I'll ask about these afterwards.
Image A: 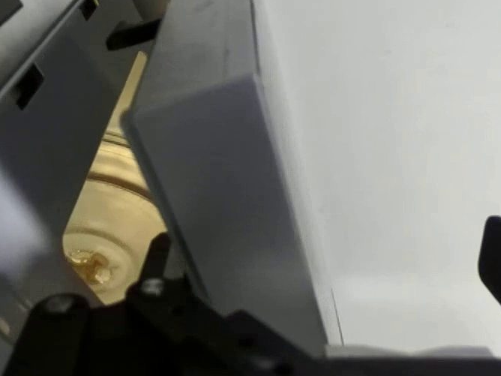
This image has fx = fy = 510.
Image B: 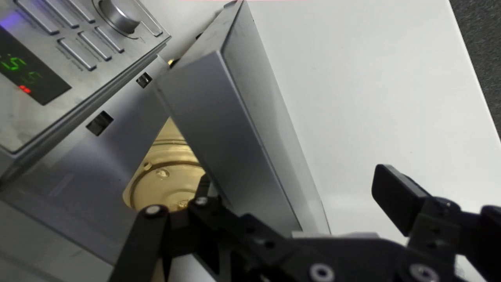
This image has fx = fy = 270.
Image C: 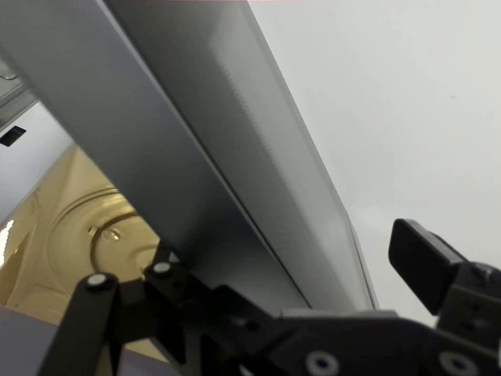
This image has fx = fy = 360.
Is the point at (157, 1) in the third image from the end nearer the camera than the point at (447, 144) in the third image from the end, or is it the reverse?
the point at (157, 1) in the third image from the end

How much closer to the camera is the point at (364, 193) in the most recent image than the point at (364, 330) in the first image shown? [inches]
4.6 inches

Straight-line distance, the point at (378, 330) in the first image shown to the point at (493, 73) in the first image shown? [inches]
11.1 inches

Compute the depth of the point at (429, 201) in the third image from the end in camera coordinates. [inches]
16.9 inches

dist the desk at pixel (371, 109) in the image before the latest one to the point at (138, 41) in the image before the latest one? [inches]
11.9 inches

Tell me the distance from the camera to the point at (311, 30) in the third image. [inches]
12.1 inches

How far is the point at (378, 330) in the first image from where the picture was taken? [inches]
20.8 inches

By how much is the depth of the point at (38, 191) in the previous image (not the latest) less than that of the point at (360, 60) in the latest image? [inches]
7.5 inches

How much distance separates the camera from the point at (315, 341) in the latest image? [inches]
3.1 inches

